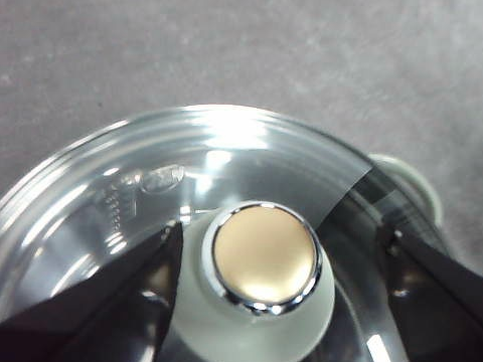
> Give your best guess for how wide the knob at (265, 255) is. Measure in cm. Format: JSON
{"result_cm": 4.0}
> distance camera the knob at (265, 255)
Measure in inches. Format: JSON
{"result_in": 6.6}
